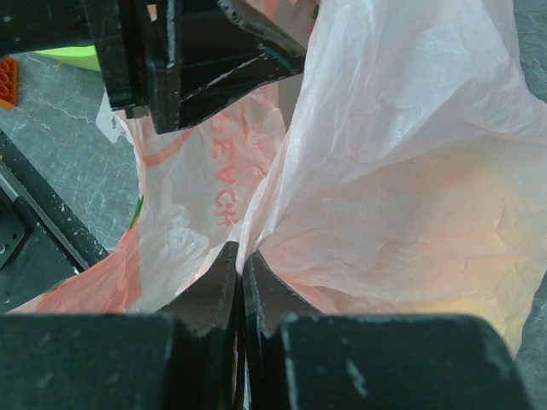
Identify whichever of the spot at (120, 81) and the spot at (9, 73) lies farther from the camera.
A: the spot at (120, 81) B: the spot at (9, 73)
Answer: B
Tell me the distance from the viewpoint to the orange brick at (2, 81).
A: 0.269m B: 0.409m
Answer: B
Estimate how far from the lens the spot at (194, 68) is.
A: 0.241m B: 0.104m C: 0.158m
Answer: C
